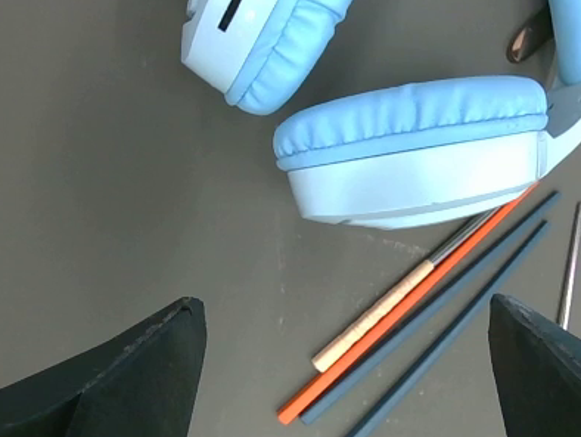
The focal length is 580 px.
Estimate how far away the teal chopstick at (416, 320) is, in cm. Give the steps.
Real span ~ 18.7 cm
Edges: (303, 421), (558, 194)
Span in pixels = sqrt((558 - 303)**2 + (421 - 194)**2) = 341 px
Distance = focal length * real span / span in pixels = 580 * 18.7 / 341 = 31.8 cm
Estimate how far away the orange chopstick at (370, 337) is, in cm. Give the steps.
Real span ~ 18.4 cm
Edges: (280, 420), (535, 186)
Span in pixels = sqrt((535 - 280)**2 + (420 - 186)**2) = 346 px
Distance = focal length * real span / span in pixels = 580 * 18.4 / 346 = 30.8 cm
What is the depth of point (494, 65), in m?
0.31
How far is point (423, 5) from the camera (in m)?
0.29
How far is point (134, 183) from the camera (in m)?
0.26
